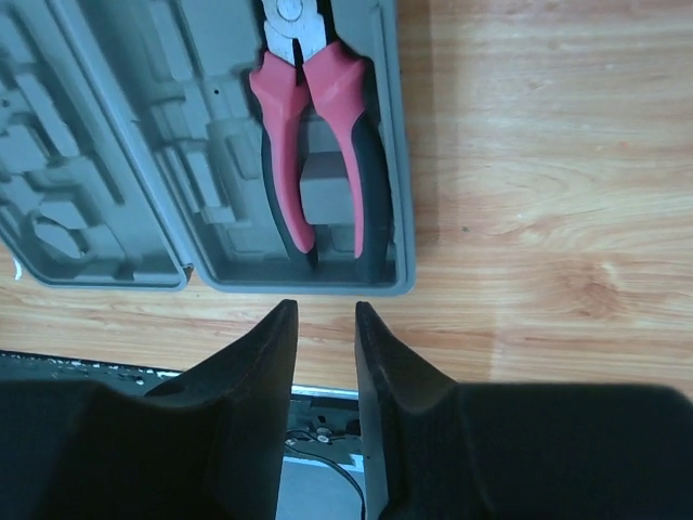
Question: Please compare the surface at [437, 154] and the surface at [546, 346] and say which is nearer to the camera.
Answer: Out of the surface at [437, 154] and the surface at [546, 346], closest to the camera is the surface at [437, 154].

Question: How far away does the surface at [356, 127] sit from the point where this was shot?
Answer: The image puts the surface at [356, 127] at a depth of 16.3 cm.

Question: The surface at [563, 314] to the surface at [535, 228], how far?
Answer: The Euclidean distance from the surface at [563, 314] to the surface at [535, 228] measures 6.2 cm.

